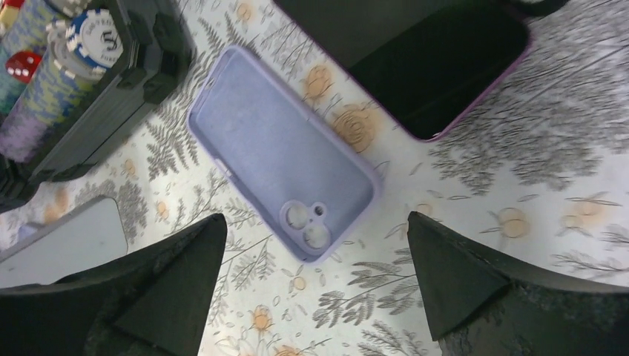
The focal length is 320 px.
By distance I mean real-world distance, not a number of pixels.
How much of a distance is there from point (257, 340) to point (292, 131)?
15.8 centimetres

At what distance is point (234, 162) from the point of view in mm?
236

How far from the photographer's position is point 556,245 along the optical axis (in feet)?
0.486

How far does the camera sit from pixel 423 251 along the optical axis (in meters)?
0.129

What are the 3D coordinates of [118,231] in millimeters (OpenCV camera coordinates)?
(-198, 49, 316)

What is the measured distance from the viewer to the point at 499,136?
6.15 inches

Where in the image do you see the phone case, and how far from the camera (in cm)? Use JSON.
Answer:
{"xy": [282, 159], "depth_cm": 21.6}

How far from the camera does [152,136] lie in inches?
11.18

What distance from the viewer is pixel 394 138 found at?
181mm

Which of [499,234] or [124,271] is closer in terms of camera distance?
[124,271]

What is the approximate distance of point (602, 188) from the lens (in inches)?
5.47

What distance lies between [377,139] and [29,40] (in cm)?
27.7

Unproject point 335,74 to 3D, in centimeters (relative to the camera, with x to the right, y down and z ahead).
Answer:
(1.1, -6.5, 19.6)

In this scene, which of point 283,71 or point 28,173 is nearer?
point 283,71

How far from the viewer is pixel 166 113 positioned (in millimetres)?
273

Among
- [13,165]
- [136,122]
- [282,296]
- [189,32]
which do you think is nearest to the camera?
[282,296]

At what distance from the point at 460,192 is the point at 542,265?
5.0 centimetres

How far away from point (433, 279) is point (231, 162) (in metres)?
0.167
